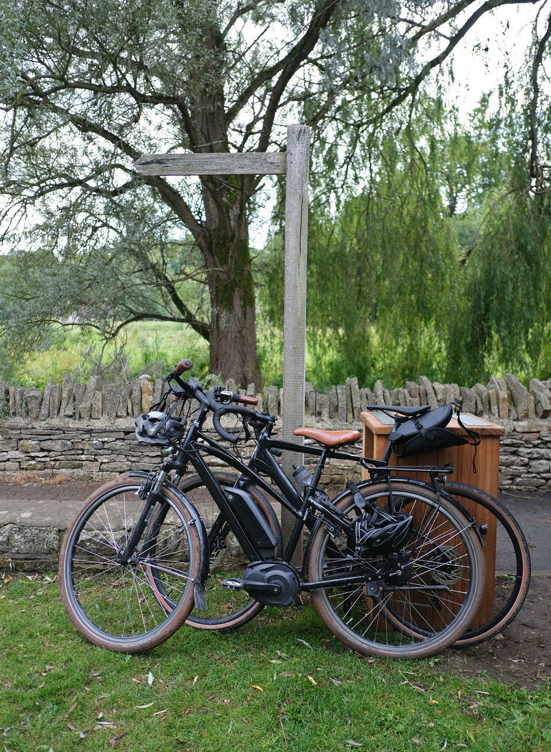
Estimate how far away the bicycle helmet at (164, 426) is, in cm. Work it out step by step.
Endpoints: (135, 428), (185, 428)
Real span ≈ 25.8 cm
Apparent span = 185 - 135 = 50 px
Focal length ≈ 590 px
Distance = focal length * real span / apparent span = 590 * 25.8 / 50 = 304.4 cm
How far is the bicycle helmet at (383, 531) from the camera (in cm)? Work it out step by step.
Endpoints: (354, 530), (410, 530)
Real span ≈ 26.3 cm
Apparent span = 410 - 354 = 56 px
Distance = focal length * real span / apparent span = 590 * 26.3 / 56 = 277.1 cm
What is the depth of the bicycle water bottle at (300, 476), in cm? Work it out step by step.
Endpoints: (293, 464), (307, 486)
Real span ≈ 13.3 cm
Apparent span = sqrt((307 - 293)^2 + (486 - 464)^2) = 26 px
Distance = focal length * real span / apparent span = 590 * 13.3 / 26 = 301.8 cm
